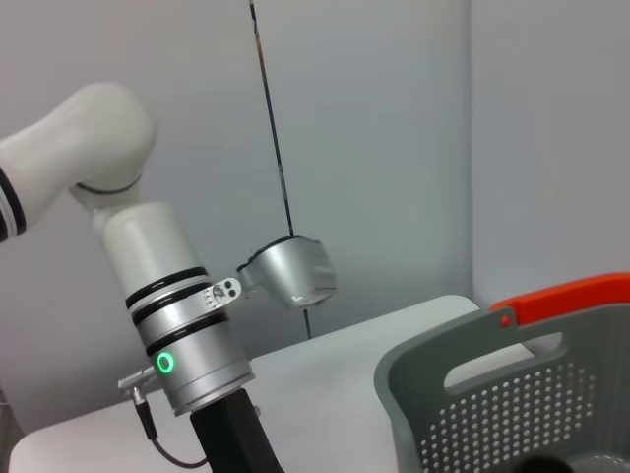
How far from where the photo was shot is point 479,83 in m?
0.678

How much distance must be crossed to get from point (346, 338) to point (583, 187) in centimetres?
33.3

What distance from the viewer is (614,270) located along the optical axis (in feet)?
1.842

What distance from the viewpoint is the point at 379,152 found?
71.5cm

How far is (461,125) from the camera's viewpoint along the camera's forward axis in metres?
0.723

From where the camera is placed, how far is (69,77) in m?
0.591

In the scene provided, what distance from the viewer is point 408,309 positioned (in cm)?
79.5

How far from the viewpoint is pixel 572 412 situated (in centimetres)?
52.7

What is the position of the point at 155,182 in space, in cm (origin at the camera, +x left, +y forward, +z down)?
(18.4, 66.3, -6.4)

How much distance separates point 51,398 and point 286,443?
328 millimetres

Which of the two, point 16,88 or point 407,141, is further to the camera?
point 407,141

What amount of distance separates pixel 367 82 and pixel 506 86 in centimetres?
14.9

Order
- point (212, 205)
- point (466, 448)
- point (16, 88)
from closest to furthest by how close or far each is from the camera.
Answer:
1. point (466, 448)
2. point (16, 88)
3. point (212, 205)

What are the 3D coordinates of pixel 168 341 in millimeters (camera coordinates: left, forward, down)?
(102, 400, 67)

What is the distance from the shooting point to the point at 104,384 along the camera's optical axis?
2.491 feet

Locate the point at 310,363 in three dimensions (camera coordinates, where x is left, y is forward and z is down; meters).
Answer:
(0.013, 0.725, 0.149)

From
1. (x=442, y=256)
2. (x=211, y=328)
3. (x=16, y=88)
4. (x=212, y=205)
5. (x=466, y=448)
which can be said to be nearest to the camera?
(x=211, y=328)

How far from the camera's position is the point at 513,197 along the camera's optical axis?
0.683m

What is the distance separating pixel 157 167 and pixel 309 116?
0.178m

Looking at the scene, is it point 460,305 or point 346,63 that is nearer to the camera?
point 346,63

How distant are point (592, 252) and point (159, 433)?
1.603ft

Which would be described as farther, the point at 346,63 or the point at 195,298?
the point at 346,63

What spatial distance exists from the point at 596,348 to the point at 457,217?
313 millimetres
